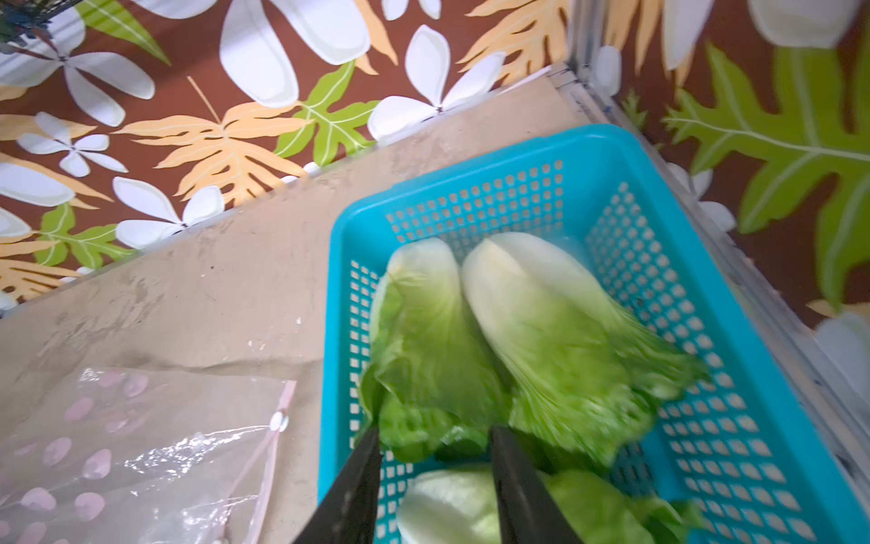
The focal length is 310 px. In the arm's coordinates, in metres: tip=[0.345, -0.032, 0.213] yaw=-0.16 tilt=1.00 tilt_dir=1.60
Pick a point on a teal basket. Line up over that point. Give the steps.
Teal basket: pixel (471, 188)
Spot straight below the gripper: (500, 450)
Offset right in the image ≈ 0.003 m
Offset up in the image ≈ 0.194 m
Image right, in the arm's axes = (cos(yaw), sin(yaw)) = (cos(-0.16), sin(-0.16)) = (0.987, -0.159)
Image up, in the arm's axes = (-sin(yaw), cos(yaw)) = (0.159, 0.987)
Move = offset right * image right + offset up * image up = 0.003 * (0.987, -0.159) + 0.194 * (0.159, 0.987) = (0.034, 0.191) m
Target = tip + move = (0.345, -0.032) + (0.034, 0.191) = (0.379, 0.159) m
Length of the move = sqrt(0.034^2 + 0.191^2) = 0.194 m
Lined up before moving (within 0.02 m)? 0.194 >= 0.02, so no
